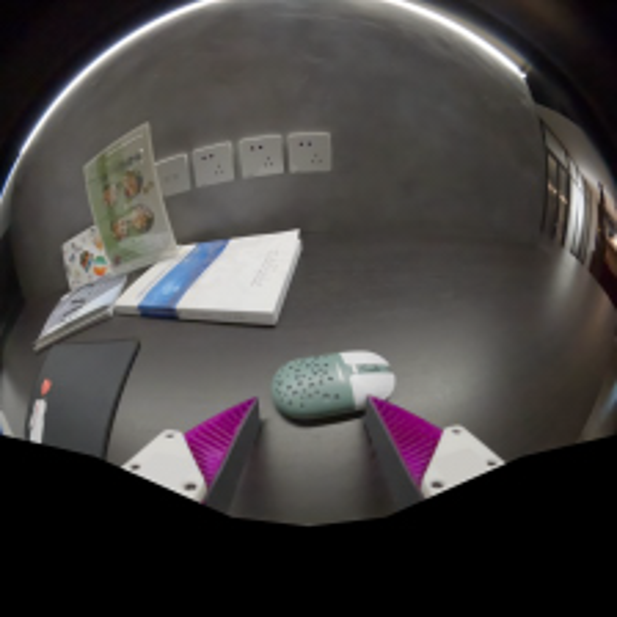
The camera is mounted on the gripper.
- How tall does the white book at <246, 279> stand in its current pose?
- ~3.5 cm
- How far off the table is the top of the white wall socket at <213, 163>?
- ~23.1 cm
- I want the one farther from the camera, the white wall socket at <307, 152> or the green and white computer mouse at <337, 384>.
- the white wall socket
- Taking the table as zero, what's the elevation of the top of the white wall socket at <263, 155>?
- ~23.1 cm
